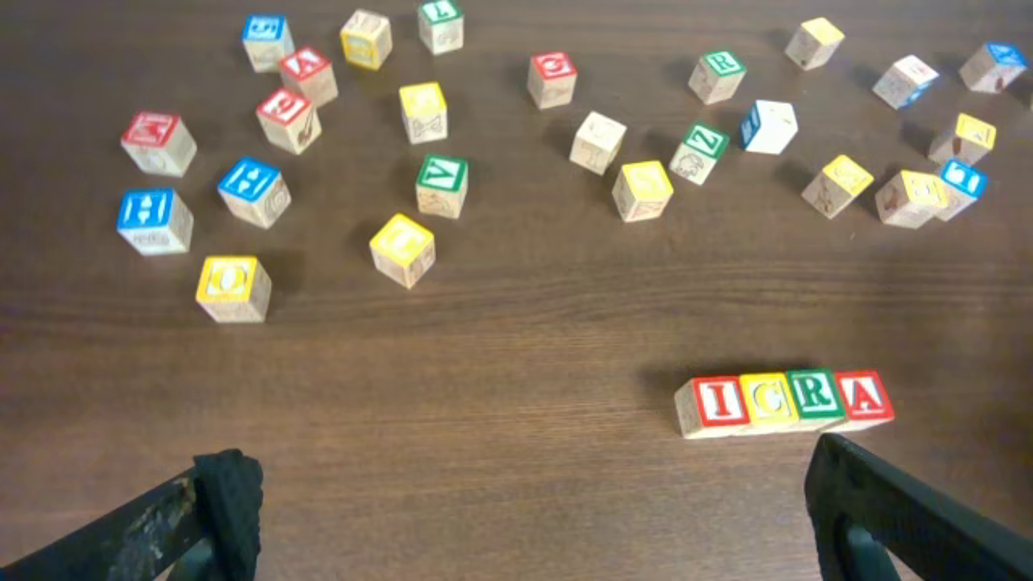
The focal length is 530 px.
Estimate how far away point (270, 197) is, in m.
0.35
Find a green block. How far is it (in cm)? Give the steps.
Pixel: (704, 137)
Opposite edges: (687, 131), (723, 149)
Span in the image = √((723 - 687)² + (149 - 131)²) = 40 px
True span ≈ 3.1 cm
Distance = focal length · true span / span in the image = 530 · 3.1 / 40 = 41.1 cm
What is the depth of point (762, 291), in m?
0.38
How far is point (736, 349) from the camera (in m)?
0.36
